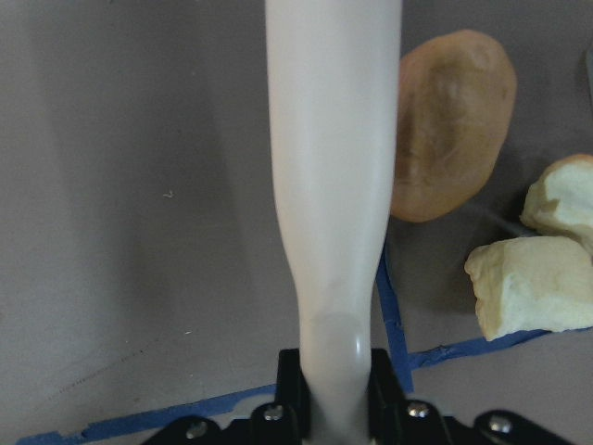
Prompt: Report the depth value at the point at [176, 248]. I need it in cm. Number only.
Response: 23.1

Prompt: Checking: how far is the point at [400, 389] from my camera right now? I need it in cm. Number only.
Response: 12.8

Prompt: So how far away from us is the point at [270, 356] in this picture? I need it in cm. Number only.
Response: 23.8

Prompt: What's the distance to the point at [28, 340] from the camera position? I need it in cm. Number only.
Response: 22.5

